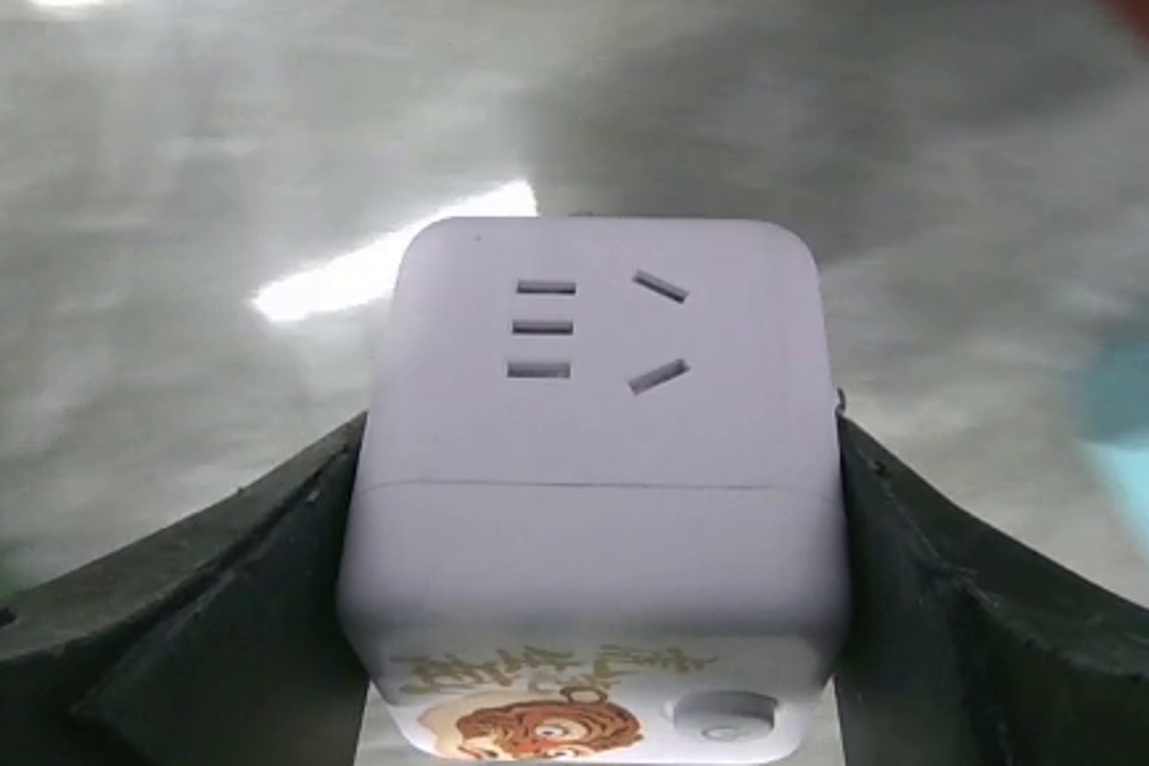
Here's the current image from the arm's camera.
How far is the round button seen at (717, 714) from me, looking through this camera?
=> About 12.0 cm.
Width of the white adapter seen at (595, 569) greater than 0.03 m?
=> Yes.
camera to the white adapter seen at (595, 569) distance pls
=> About 11.0 cm.
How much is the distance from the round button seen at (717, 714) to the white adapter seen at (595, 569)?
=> About 2.6 cm.
